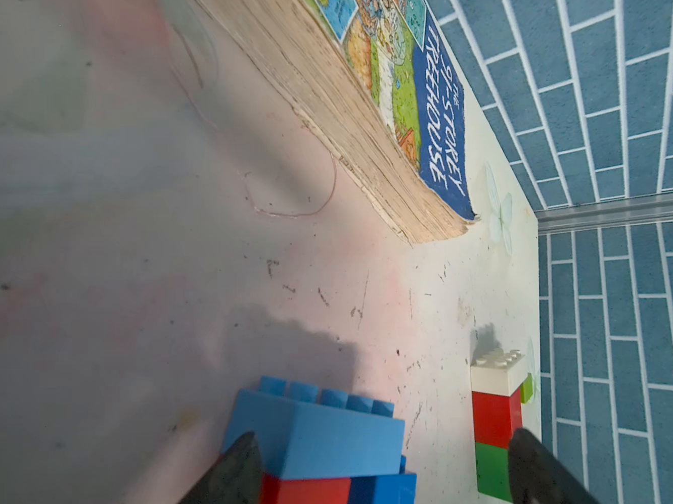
Taking max over x of the image's centre point and the red square at (498, 419), which would be picked, the centre or the object?
Options: the centre | the object
the object
If the camera panned left, would the red square at (498, 419)'s distance from the centre of the view grow?
Options: no | yes
yes
